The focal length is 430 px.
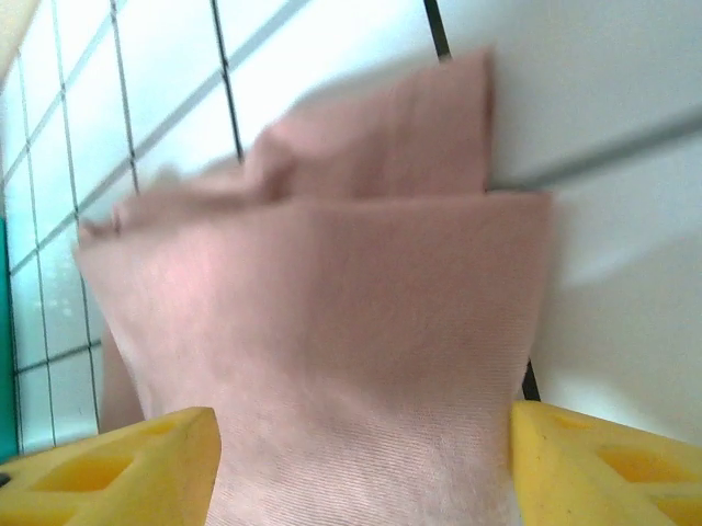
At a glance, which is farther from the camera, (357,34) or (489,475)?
(357,34)

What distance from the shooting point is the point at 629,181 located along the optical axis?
3.78 inches

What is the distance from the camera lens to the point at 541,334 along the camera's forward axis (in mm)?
108

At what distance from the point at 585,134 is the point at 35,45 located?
1.523ft

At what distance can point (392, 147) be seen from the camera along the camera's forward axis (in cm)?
13.5

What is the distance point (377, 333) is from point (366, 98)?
77 millimetres

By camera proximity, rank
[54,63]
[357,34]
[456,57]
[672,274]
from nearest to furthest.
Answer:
1. [672,274]
2. [456,57]
3. [357,34]
4. [54,63]

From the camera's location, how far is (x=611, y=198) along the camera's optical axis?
0.323 feet

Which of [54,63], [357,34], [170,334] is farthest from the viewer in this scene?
[54,63]

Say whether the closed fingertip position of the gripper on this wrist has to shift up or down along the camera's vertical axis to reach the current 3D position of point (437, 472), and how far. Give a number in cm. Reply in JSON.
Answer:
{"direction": "down", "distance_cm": 2.0}

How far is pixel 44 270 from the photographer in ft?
1.221

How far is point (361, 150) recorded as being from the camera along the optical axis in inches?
5.59

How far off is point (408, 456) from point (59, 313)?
33.8 cm

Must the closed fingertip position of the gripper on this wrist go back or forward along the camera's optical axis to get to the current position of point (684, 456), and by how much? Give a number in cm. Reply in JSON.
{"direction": "back", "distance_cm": 2.7}

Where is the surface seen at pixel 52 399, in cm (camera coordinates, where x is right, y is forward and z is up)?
(-25.3, 36.3, -11.2)

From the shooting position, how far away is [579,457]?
66 millimetres

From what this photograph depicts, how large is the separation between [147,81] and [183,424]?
229 millimetres

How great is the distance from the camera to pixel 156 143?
23.9 centimetres

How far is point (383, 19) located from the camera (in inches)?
5.48

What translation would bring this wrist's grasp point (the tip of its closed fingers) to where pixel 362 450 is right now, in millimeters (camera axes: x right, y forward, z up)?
(1, 35, -20)

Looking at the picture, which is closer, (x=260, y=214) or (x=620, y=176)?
(x=620, y=176)

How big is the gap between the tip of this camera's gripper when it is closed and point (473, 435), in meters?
0.035

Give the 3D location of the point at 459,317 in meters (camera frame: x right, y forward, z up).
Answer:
(0.029, 0.116, -0.013)

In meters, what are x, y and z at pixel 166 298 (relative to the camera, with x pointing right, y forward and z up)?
(-0.085, 0.199, -0.014)

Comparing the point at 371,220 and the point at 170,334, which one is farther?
the point at 170,334

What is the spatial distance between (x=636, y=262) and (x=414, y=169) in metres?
0.064
